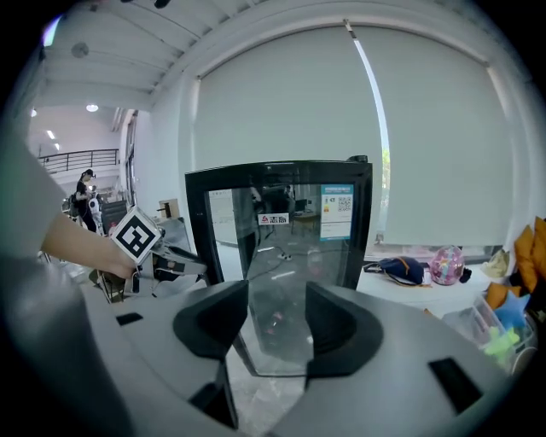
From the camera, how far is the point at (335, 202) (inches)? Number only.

10.2

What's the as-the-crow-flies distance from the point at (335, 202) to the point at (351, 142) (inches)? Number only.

29.5

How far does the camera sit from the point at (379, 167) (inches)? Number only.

26.5

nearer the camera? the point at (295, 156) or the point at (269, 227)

point at (269, 227)

